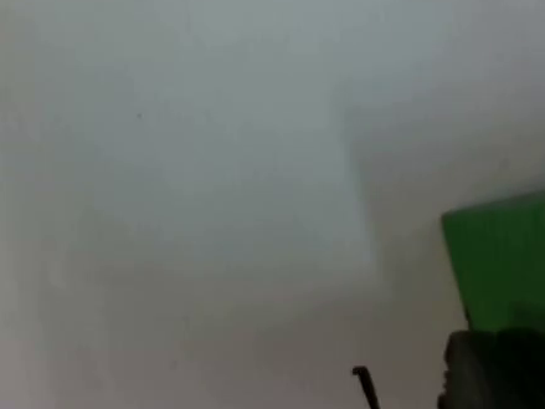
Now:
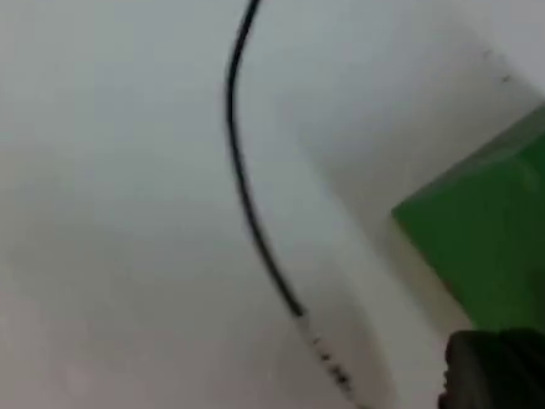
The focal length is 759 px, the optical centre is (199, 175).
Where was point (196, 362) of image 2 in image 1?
out of view
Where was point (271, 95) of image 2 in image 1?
out of view
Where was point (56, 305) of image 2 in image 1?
out of view
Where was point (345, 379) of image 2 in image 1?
out of view
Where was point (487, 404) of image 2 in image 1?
on the gripper
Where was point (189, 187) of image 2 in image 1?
out of view
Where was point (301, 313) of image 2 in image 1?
out of view
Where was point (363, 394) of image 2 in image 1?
out of view
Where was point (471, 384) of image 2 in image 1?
on the gripper
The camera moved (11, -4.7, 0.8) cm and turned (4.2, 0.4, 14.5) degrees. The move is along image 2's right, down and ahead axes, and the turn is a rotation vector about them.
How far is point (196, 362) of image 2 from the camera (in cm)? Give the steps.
Match in image 1: out of view, so can't triangulate
Depth ≈ 15.2 cm
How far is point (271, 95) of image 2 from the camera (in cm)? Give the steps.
Match in image 1: out of view, so can't triangulate
Depth ≈ 16.7 cm
